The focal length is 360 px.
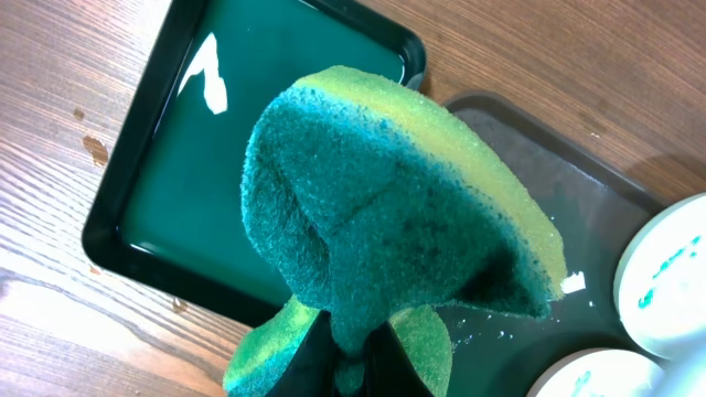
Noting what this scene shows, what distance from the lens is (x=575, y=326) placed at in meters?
0.369

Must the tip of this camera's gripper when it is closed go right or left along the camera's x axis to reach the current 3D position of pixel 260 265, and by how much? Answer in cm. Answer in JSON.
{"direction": "left", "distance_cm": 8.4}

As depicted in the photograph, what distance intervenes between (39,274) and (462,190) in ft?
1.309

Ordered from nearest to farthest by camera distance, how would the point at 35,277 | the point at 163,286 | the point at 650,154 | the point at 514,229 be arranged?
the point at 514,229 < the point at 163,286 < the point at 35,277 < the point at 650,154

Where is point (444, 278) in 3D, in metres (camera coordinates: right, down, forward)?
(0.018, 0.016, 0.070)

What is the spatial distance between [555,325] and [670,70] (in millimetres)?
269

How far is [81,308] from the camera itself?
12.77 inches

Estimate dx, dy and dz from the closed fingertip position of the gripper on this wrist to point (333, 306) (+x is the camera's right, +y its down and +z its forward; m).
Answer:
(-0.003, -0.010, -0.016)

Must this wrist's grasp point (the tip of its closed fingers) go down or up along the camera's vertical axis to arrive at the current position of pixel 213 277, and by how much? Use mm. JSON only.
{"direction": "down", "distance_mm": 38}

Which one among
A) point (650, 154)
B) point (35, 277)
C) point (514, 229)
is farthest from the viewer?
point (650, 154)

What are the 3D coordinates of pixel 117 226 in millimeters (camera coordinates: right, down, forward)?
(-203, 24, 305)

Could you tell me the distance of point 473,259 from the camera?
0.066m

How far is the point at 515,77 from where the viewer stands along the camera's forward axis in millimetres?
322

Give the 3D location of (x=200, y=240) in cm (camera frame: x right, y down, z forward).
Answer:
(-13.7, 3.7, 31.9)

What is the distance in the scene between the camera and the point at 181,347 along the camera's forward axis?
0.339 m

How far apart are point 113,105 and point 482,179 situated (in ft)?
1.091

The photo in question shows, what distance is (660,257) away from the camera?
0.347m

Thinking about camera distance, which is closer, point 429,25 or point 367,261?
point 367,261

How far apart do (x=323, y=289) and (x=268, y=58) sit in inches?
10.33

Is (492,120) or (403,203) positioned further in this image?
(492,120)

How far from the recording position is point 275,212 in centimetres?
7.8

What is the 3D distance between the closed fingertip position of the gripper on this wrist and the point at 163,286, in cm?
25.2

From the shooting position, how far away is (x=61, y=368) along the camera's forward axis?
333 millimetres

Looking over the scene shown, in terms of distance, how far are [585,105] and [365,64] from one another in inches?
8.26

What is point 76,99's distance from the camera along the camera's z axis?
29.4cm

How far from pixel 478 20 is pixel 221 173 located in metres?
0.262

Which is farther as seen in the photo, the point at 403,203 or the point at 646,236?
the point at 646,236
